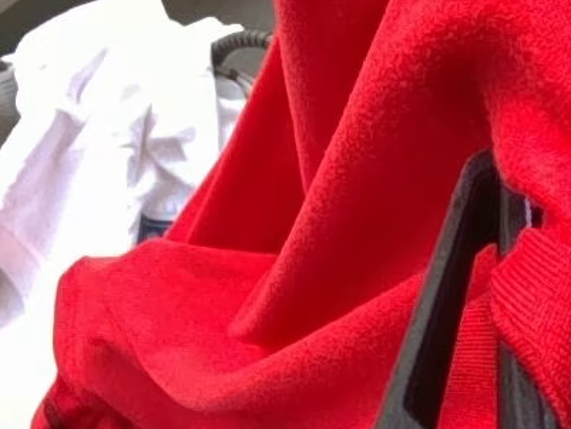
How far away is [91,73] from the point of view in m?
0.682

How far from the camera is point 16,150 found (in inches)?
26.31

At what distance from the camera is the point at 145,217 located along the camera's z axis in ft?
2.218

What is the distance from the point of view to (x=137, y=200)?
0.675 meters

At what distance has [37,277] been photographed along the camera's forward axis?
0.674 metres

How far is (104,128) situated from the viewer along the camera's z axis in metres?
0.675

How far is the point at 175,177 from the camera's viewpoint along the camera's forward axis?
2.263 feet

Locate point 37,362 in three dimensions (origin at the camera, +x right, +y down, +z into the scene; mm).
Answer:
(-155, 96, 648)

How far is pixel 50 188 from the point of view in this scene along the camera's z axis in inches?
26.66

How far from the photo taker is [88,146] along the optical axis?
0.678 metres
